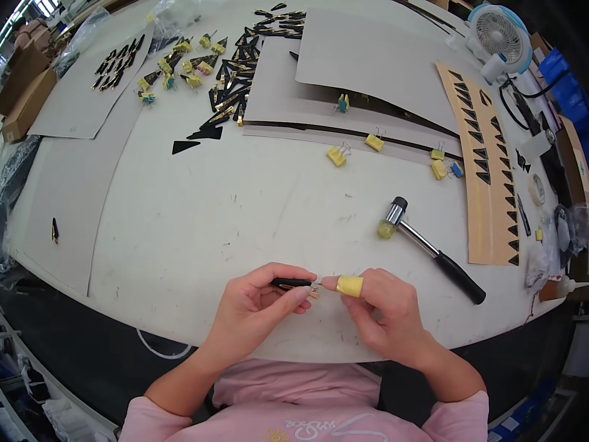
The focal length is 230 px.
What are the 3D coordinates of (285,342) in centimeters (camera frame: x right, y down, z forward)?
(-1.0, 15.4, 25.8)

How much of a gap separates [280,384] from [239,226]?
264 millimetres

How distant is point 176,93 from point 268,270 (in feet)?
1.231

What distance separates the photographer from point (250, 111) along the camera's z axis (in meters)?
0.320

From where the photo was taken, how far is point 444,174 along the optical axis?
1.015 ft

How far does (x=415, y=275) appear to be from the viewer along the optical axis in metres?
0.285

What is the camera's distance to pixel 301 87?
1.069 ft

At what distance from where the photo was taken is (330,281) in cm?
22.1

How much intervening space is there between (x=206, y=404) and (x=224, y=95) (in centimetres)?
59.0

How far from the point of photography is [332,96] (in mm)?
328

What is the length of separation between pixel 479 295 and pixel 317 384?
12.24 inches

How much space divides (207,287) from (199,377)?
11.9 cm

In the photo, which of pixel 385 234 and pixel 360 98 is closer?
pixel 385 234

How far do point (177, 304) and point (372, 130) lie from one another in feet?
1.251

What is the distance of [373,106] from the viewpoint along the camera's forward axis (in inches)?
12.49

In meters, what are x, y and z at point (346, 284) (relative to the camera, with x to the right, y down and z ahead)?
(0.050, 0.061, 0.210)

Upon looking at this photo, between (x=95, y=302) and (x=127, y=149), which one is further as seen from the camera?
(x=127, y=149)

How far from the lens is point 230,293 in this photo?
0.685 feet

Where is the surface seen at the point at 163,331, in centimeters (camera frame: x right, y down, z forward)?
(-18.0, 15.6, 25.1)

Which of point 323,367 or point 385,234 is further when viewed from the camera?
point 323,367

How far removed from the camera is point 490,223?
0.305 meters
